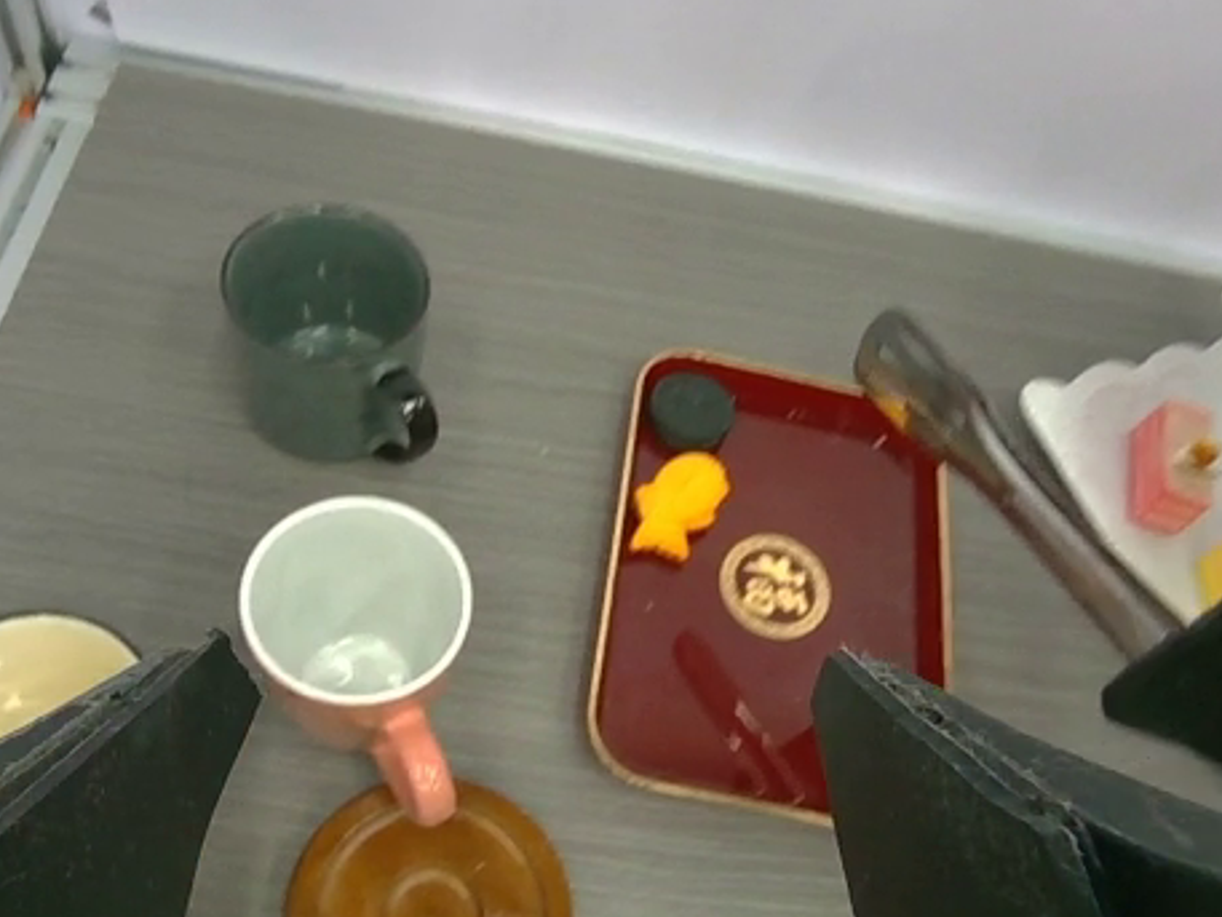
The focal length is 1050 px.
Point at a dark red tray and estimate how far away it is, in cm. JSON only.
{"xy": [835, 506], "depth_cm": 54.8}
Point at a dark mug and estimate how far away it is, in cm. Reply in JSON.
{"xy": [324, 284], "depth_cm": 50.3}
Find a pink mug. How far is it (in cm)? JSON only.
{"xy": [354, 586], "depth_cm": 42.8}
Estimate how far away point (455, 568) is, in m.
0.383
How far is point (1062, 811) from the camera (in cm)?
8.7
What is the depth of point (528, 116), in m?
0.662
